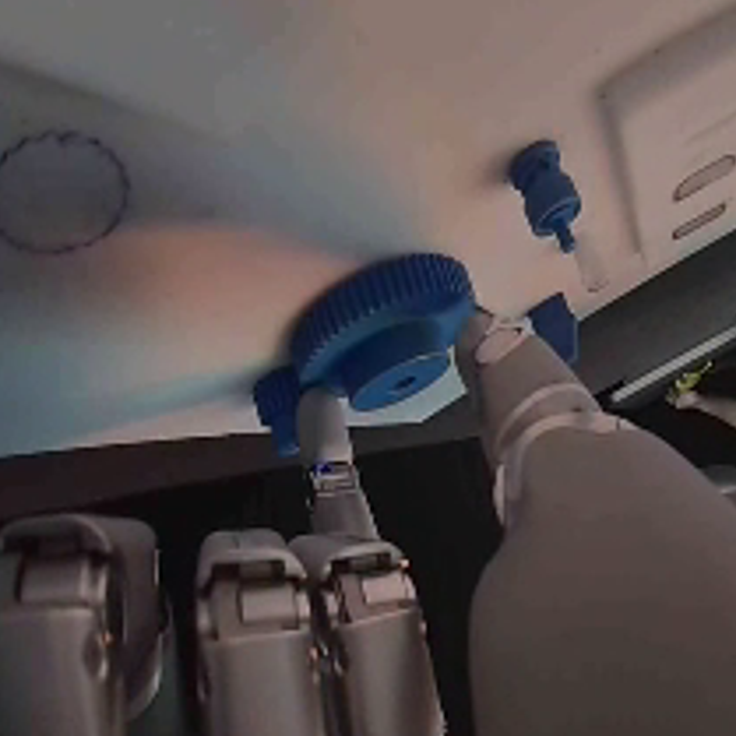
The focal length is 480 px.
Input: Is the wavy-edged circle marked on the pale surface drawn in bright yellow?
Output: No, the wavy-edged circle is drawn in a dark colour.
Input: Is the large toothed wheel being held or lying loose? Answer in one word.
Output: Held
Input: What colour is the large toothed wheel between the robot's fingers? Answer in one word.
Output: Blue
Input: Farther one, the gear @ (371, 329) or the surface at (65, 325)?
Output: The gear @ (371, 329).
